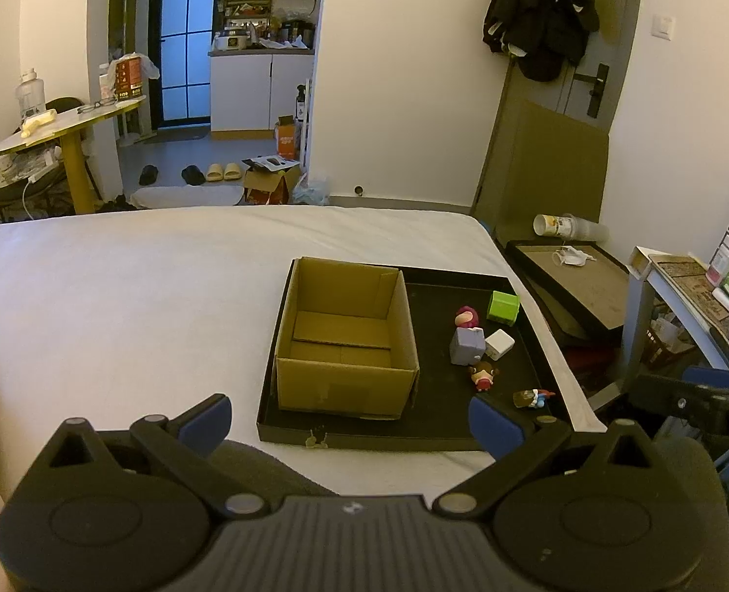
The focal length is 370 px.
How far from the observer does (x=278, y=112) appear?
7.552 feet

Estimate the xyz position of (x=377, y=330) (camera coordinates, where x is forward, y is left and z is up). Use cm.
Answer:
(50.2, -1.8, -4.8)

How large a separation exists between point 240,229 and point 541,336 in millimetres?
586

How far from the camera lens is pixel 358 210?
79.7 centimetres

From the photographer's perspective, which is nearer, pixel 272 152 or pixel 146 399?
pixel 146 399

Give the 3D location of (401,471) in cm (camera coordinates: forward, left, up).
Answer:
(36.2, -4.2, -18.8)

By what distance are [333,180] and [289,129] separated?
606mm

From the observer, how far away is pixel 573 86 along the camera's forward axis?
3.141ft

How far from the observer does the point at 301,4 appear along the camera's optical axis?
2091mm

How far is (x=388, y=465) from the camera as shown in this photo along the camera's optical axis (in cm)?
36.5

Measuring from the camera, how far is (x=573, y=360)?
2.330ft

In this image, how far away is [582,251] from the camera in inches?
34.83

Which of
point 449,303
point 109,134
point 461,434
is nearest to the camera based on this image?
point 461,434

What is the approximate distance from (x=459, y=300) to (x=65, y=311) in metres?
0.671

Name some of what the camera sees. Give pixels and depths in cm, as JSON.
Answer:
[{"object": "green block", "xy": [503, 307], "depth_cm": 54.2}, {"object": "grey-purple cube", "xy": [467, 345], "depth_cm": 46.3}, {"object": "black tray", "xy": [455, 438], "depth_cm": 36.8}, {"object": "open cardboard box", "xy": [344, 345], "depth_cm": 47.4}, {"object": "white bed", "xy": [136, 286], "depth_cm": 52.7}, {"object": "brown-haired figurine", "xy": [483, 375], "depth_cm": 44.4}]

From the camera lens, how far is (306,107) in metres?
1.545

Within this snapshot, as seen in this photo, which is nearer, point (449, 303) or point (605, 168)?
point (449, 303)

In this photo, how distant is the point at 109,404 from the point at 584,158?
3.860 feet
